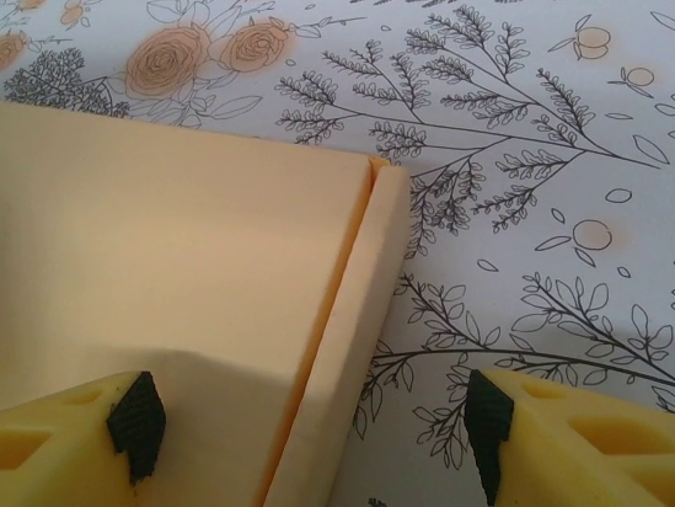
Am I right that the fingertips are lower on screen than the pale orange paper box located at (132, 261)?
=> Yes.
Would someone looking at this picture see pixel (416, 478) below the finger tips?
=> Yes.
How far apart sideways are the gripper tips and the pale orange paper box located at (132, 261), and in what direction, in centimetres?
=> Should be 4.2 cm to the left.
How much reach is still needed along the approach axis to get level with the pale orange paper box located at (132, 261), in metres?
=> Approximately 0.027 m.
